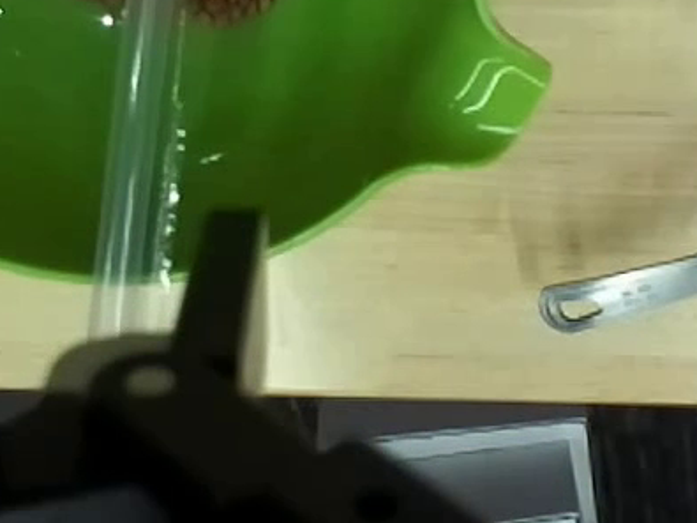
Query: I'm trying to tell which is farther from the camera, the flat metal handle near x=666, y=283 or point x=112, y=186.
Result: The more distant is the flat metal handle near x=666, y=283.
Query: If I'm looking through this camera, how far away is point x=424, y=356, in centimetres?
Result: Point x=424, y=356 sits about 47.3 cm away.
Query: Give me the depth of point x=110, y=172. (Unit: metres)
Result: Close to 0.333 m.
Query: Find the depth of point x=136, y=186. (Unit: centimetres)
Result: Roughly 33.2 cm from the viewpoint.
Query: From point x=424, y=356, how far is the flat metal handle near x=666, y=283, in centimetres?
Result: Looks like 10.2 cm.
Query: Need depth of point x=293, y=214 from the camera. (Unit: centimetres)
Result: 33.3 cm from the camera.
